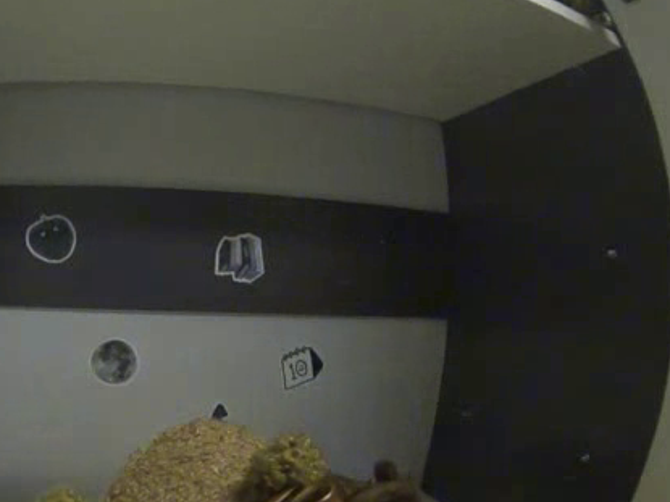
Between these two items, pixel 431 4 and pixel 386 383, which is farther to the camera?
pixel 386 383

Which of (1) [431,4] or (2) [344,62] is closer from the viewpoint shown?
(1) [431,4]

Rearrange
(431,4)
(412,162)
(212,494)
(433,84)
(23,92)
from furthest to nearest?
(412,162)
(433,84)
(23,92)
(431,4)
(212,494)

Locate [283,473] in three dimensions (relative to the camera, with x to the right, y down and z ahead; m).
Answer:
(-0.010, 0.068, 0.129)

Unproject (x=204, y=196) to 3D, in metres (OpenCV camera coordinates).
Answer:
(-0.113, -0.055, 0.444)

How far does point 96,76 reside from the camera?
0.398 m

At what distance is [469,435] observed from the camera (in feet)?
1.553

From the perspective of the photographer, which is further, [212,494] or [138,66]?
[138,66]

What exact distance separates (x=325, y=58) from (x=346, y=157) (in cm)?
12.4

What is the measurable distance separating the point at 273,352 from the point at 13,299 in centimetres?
24.1

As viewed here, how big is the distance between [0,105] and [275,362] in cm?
36.7

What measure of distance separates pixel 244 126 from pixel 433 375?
0.335 m

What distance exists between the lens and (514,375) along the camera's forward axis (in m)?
0.431

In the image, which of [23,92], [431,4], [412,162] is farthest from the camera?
[412,162]

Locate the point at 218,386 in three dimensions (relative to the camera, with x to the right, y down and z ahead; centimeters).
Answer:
(-10.1, 13.8, 44.2)

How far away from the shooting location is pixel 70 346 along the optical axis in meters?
0.388

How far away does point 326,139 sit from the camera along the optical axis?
1.628ft

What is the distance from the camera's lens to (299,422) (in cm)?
47.5

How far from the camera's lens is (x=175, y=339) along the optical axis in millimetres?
428

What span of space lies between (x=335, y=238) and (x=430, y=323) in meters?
0.143

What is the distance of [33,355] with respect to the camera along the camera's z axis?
0.373 meters

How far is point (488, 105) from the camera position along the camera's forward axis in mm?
483

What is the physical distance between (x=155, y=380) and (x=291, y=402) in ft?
0.436
